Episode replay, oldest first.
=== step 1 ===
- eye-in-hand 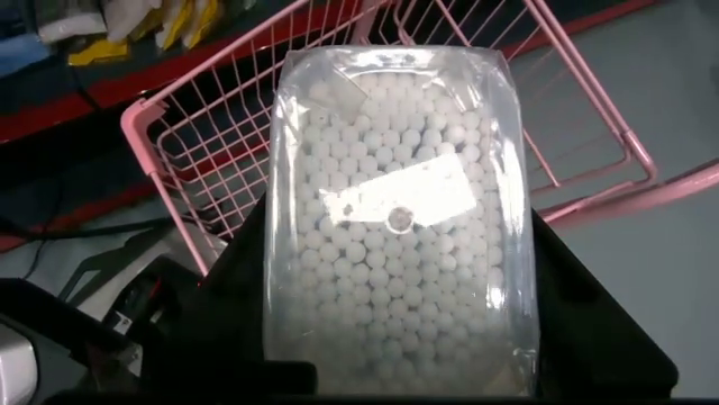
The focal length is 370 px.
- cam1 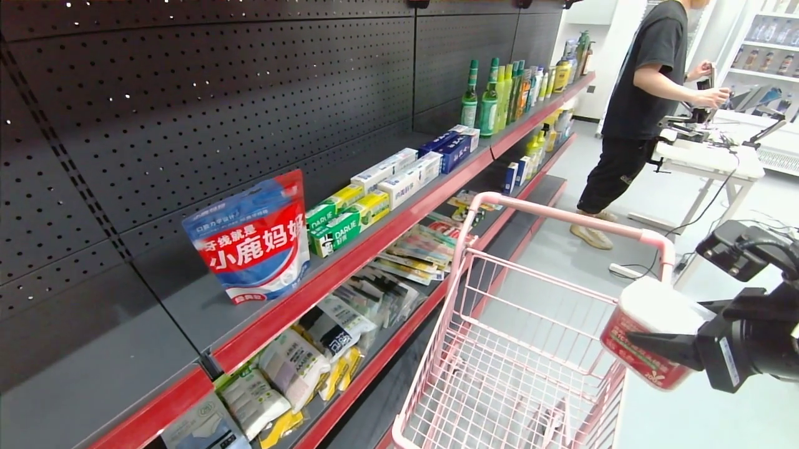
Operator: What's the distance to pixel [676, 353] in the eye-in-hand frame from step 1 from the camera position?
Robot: 1079 millimetres.
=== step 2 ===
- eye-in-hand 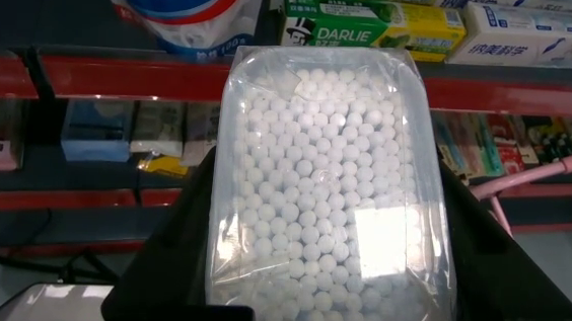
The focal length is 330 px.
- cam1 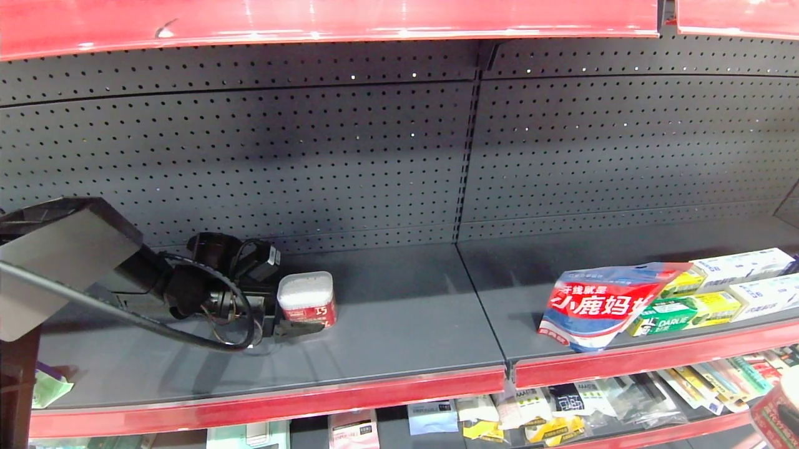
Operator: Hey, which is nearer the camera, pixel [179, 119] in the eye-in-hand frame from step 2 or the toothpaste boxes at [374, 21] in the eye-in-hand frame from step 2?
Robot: The toothpaste boxes at [374, 21] in the eye-in-hand frame from step 2.
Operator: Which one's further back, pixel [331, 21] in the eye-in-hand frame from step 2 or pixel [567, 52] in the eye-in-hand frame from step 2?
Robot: Pixel [567, 52] in the eye-in-hand frame from step 2.
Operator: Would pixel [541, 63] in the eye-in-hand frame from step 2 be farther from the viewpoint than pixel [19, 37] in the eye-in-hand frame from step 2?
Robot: Yes.
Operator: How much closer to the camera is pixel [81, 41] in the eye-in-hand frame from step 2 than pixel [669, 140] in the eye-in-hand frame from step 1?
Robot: 849 millimetres.
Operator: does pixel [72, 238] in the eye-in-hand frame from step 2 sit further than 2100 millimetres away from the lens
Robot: No.
